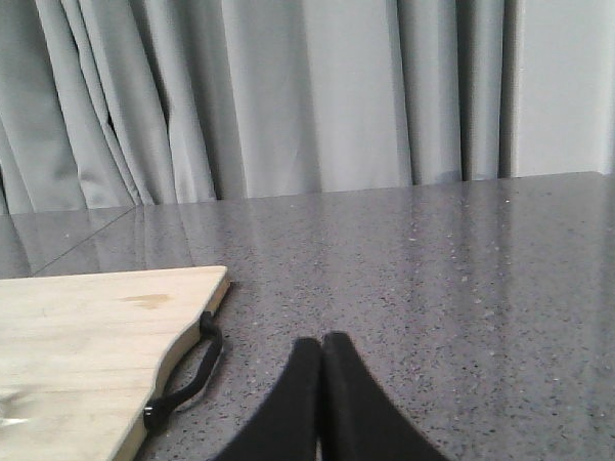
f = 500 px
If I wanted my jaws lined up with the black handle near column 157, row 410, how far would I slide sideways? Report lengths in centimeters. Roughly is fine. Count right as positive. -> -9
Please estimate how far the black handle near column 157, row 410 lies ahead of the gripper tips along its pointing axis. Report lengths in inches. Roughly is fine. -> 5
